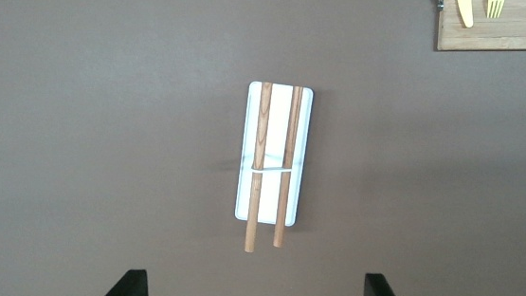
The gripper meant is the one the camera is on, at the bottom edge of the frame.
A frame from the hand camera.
<question>The chopsticks at <287, 155>: lateral and vertical shift needed to align the TCP?</question>
<answer>2.2 cm right, 2.6 cm up</answer>
<question>The chopsticks at <287, 155> — how far ahead of the fingertips along the approach axis?</question>
<answer>Approximately 41.5 cm</answer>
